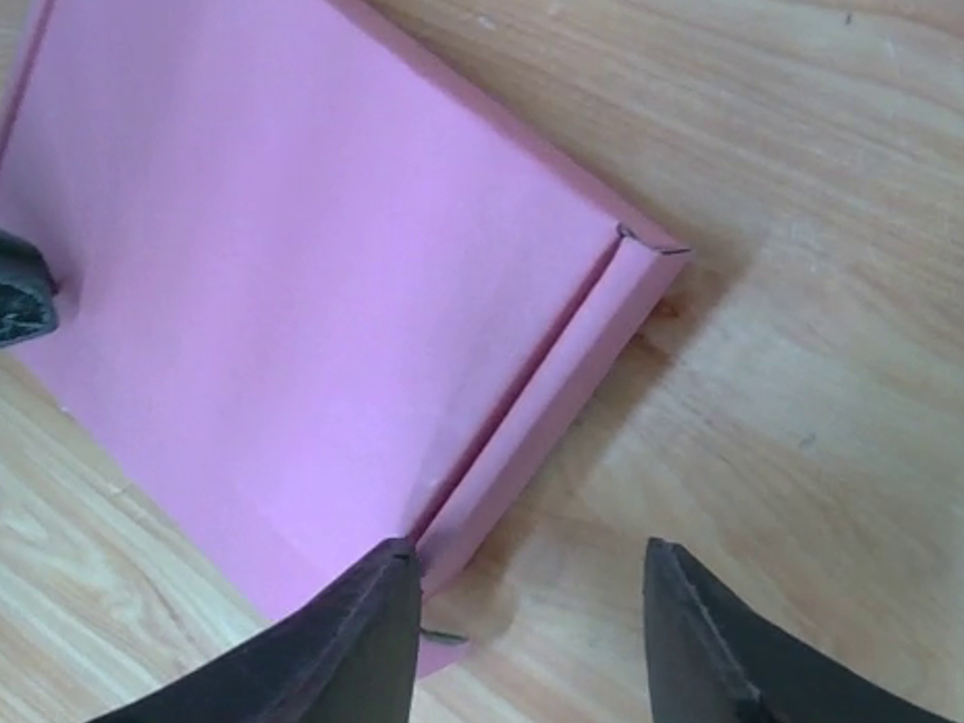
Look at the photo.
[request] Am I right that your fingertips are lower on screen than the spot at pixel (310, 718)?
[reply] no
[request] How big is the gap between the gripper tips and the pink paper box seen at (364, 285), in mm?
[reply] 51 millimeters
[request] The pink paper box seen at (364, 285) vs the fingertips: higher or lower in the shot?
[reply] higher
